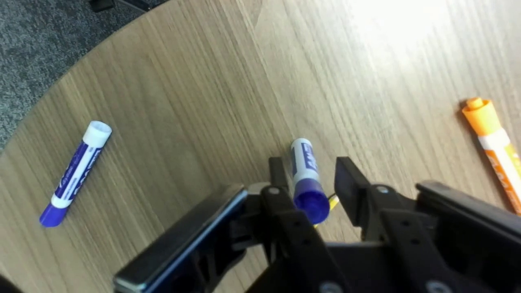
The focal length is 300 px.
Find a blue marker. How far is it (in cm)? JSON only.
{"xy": [98, 131], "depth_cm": 26.7}
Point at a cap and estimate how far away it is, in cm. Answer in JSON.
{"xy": [53, 215], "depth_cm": 28.3}
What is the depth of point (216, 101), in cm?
26.6
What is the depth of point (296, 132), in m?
0.267
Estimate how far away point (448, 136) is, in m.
0.254
